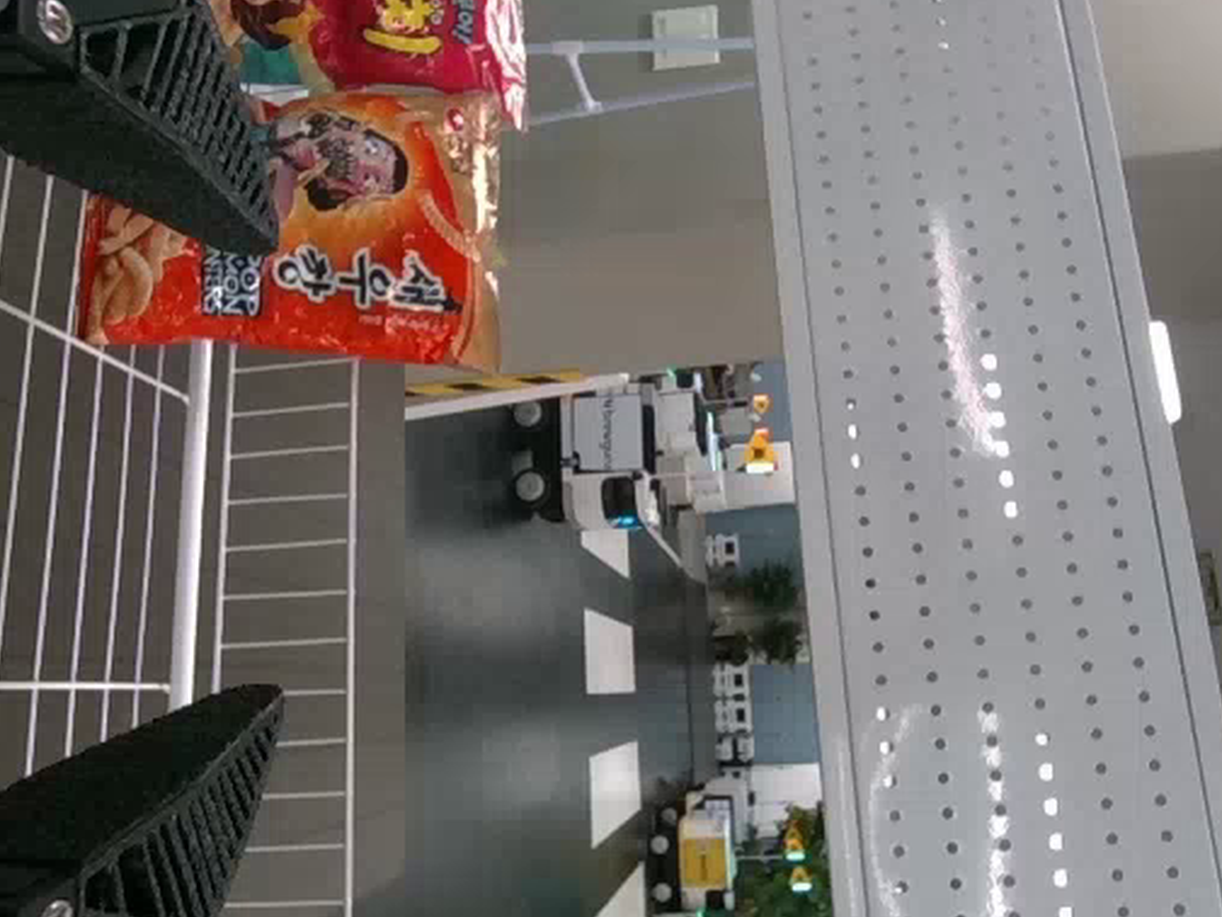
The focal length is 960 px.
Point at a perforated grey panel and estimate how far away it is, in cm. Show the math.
Pixel: (1002, 496)
Endpoints: (797, 489), (1174, 454)
Size in pixels = sqrt((1174 - 797)^2 + (489 - 454)^2) = 379 px
True size: about 19.2 cm
Distance from the camera = focal length * true size / size in pixels = 960 * 19.2 / 379 = 48.6 cm
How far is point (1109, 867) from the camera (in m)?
0.446
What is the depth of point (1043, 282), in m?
0.513
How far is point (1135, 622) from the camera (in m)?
0.469
